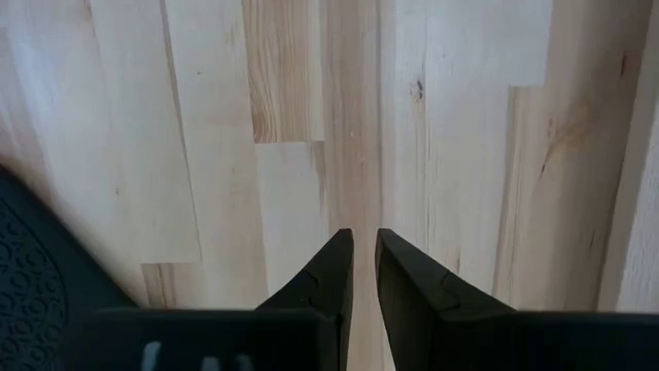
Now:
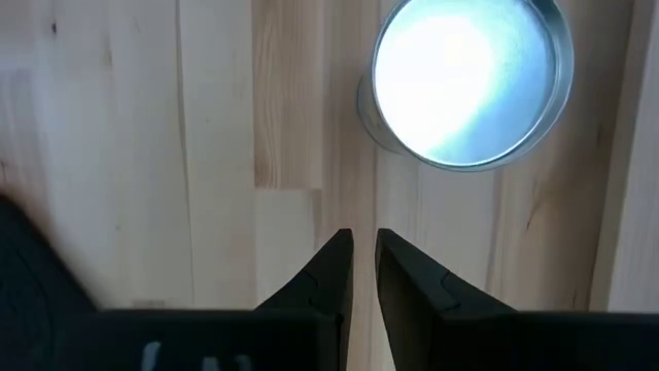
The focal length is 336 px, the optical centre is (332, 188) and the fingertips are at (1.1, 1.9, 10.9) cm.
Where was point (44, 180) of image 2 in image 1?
[38, 145]
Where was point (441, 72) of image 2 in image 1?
out of view
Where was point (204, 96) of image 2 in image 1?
[193, 47]
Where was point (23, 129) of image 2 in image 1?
[8, 91]
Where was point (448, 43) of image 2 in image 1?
out of view
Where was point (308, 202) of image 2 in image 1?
[310, 155]
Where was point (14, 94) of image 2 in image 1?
out of view
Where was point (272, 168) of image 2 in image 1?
[271, 121]
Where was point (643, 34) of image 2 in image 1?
out of view
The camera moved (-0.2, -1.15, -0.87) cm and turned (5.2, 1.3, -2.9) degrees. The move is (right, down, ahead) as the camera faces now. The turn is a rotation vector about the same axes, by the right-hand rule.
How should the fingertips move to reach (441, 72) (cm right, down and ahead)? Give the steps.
Same point in image 1: out of view, so can't triangulate
Depth by eye ≈ 11.5 cm
Right of the camera = (x − centre x) × depth / focal length = (441 − 332) × 11.5 / 336 = 3.7 cm
Down from the camera = (y − centre y) × depth / focal length = (72 − 188) × 11.5 / 336 = -4.0 cm
Offset = (right, down, depth) − fingertips = (3.7, -4.0, 11.5) − (1.1, 1.9, 10.9) = (2.6, -5.9, 0.6) cm
Between the fingers? no
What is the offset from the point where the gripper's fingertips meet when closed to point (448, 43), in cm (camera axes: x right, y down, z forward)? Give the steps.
Same point in image 1: out of view, so can't triangulate
Depth by eye ≈ 11.3 cm
Right of the camera = (x − centre x) × depth / focal length = (448 − 332) × 11.3 / 336 = 3.9 cm
Down from the camera = (y − centre y) × depth / focal length = (43 − 188) × 11.3 / 336 = -4.9 cm
Offset = (right, down, depth) − fingertips = (3.9, -4.9, 11.3) − (1.1, 1.9, 10.9) = (2.8, -6.8, 0.4) cm
Between the fingers? no
